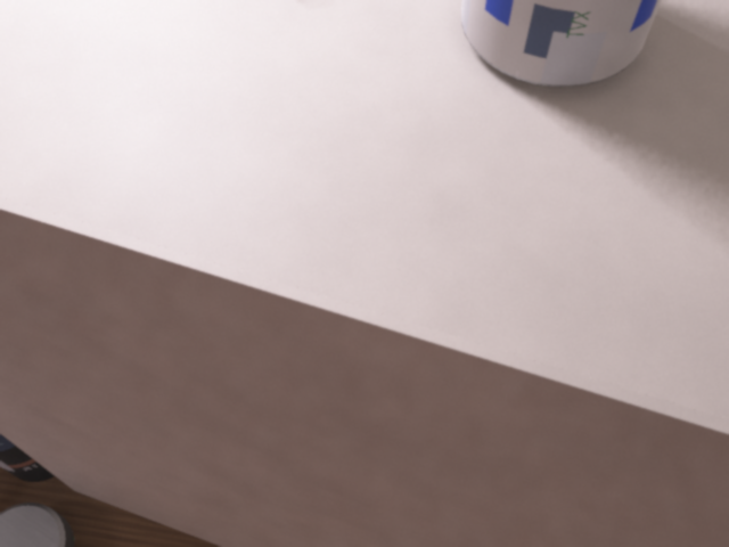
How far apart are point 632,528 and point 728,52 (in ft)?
0.58

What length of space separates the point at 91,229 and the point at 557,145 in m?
0.15

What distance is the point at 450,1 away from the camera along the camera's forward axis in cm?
28.4

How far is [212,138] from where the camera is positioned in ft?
0.82

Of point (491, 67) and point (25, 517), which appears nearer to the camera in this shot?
point (491, 67)

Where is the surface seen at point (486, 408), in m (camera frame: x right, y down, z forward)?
(0.039, 0.043, 0.237)

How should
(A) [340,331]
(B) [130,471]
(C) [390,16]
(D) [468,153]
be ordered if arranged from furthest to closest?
(B) [130,471], (C) [390,16], (D) [468,153], (A) [340,331]

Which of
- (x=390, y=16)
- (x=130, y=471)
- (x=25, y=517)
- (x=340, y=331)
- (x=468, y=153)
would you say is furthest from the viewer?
(x=25, y=517)

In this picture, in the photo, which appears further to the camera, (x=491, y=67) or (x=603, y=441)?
(x=491, y=67)

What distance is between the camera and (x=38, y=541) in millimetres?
722

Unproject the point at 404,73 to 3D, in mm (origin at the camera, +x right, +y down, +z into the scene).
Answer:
(14, -70, 265)

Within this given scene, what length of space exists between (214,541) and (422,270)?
1.979ft

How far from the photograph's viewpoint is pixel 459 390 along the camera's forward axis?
23.2cm

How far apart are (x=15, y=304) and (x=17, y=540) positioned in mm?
511

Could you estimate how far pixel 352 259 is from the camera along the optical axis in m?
0.23

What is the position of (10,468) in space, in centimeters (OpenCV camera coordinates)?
(-35.0, 19.4, 74.5)

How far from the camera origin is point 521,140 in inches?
9.78

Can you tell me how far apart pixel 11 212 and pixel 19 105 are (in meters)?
0.05

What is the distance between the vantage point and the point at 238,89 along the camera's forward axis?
261 millimetres

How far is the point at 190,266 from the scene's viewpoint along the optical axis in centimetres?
22.5

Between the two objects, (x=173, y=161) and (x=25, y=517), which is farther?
(x=25, y=517)

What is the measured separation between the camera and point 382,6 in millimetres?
283

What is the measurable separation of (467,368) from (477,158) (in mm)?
71
